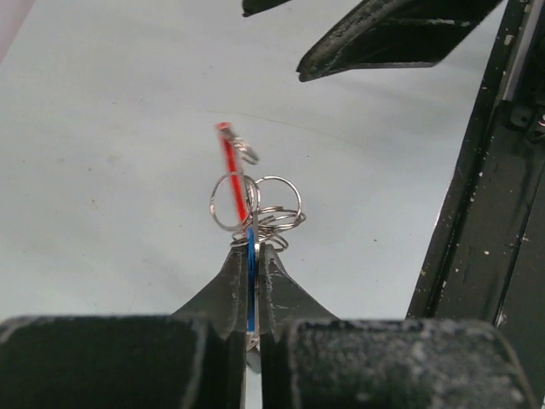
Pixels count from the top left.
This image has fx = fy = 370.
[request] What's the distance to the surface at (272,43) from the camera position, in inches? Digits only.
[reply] 20.3
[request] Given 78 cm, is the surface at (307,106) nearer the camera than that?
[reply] yes
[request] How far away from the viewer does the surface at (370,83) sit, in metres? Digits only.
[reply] 0.481
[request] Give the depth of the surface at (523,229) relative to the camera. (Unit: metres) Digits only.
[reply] 0.411
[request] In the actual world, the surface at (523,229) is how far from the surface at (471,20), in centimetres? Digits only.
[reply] 33.5
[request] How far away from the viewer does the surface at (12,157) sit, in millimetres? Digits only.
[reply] 537
